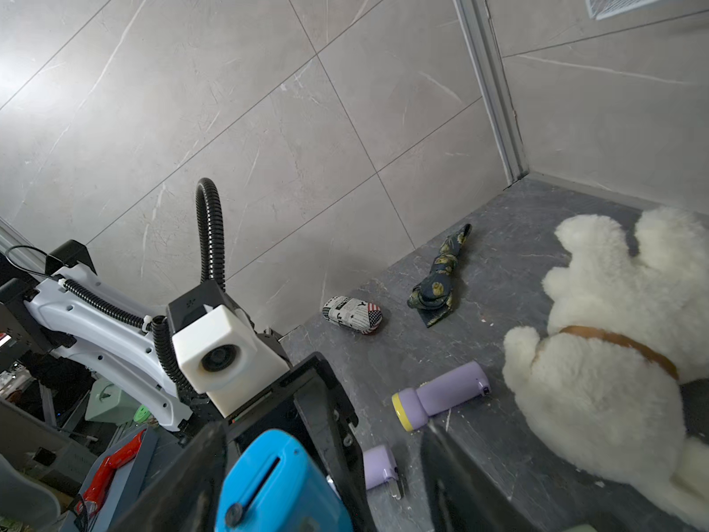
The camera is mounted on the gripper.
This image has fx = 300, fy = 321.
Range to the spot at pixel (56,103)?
509 millimetres, roughly.
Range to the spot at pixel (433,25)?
598 millimetres, roughly.
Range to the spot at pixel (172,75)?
534 millimetres, roughly.
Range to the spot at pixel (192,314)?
153 millimetres, roughly.
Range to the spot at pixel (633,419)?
251 millimetres, roughly.
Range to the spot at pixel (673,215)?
303 millimetres, roughly.
